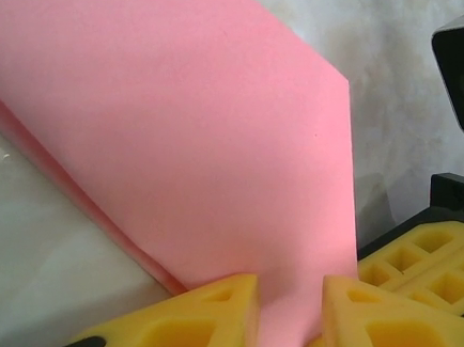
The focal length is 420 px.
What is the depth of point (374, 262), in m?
0.11
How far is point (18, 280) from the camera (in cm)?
6.7
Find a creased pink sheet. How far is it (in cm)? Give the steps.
Position in the image: (196, 121)
Edge pixels: (80, 188), (253, 1)
Size in the image = √((253 - 80)² + (188 - 1)²) = 255 px
True size ≈ 4.8 cm
Depth = focal length × true size / size in the image = 420 × 4.8 / 255 = 7.9 cm
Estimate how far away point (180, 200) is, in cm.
8.1
